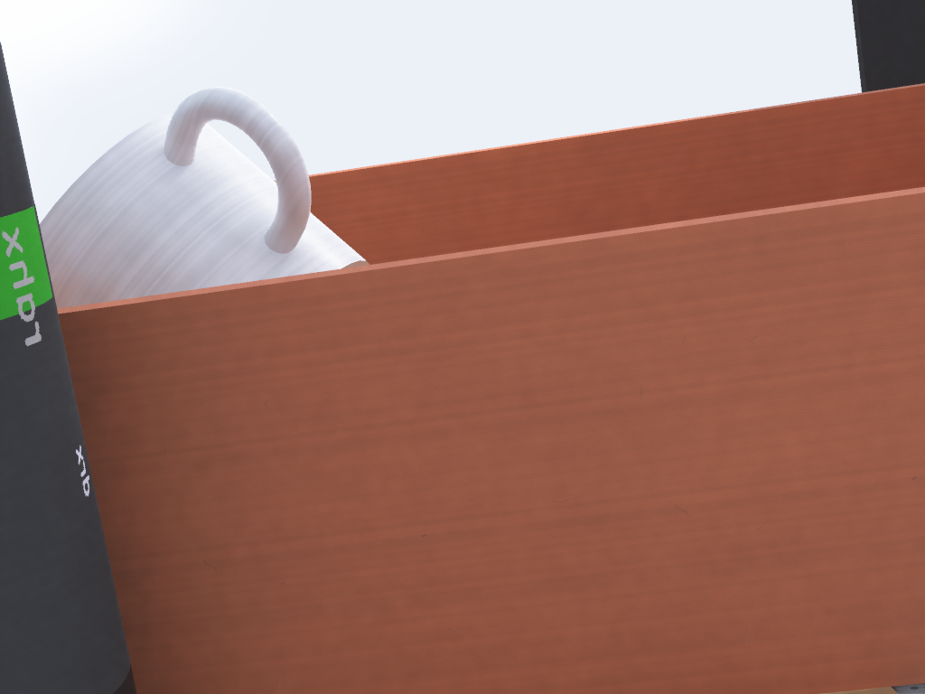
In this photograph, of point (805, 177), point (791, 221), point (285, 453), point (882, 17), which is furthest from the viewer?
point (882, 17)

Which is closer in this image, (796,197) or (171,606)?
(171,606)

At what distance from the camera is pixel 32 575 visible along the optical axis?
35.9 cm

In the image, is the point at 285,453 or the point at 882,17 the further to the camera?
the point at 882,17

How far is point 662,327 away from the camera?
0.40 metres

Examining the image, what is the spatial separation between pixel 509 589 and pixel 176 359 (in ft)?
0.33

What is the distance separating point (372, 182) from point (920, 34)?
0.26m

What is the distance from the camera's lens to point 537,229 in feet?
2.27

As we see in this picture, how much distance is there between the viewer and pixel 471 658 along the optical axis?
0.42 metres

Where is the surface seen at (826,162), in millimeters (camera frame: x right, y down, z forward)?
(146, -74, 673)

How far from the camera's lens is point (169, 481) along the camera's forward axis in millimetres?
422

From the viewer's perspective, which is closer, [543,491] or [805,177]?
[543,491]

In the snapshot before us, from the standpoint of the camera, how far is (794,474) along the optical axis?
15.90 inches

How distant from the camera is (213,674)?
432mm

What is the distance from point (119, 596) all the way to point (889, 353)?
0.20 meters

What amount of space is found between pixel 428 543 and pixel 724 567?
0.240 feet

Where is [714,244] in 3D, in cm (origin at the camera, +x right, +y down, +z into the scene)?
(5.9, -2.4, 39.4)

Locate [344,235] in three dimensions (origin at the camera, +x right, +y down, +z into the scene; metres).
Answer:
(-0.049, -0.047, 0.701)

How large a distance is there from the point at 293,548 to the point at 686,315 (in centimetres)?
11.4

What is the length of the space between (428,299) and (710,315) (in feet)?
0.22

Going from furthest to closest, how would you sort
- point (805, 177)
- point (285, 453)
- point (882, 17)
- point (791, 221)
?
point (882, 17) > point (805, 177) > point (285, 453) > point (791, 221)

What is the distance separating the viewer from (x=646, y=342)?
401 mm

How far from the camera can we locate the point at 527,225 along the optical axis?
692 mm
